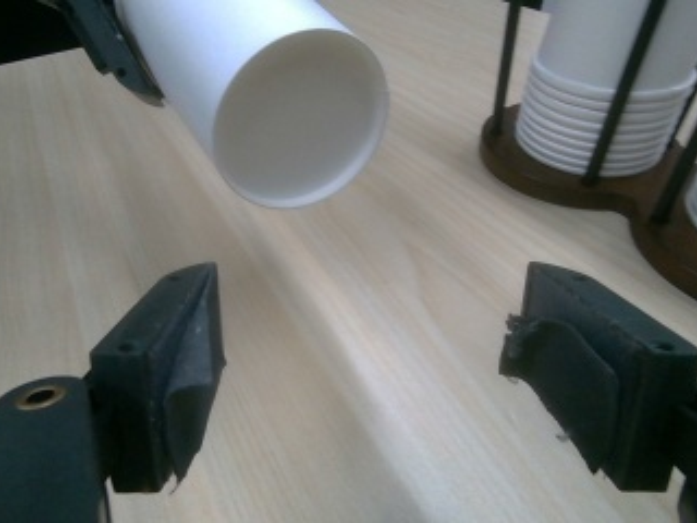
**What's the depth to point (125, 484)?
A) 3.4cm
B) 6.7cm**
B

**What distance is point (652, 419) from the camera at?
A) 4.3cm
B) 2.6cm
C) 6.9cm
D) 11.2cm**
C

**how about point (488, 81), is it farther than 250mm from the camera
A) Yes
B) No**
A

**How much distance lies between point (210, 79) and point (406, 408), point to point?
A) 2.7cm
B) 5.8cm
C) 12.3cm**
C

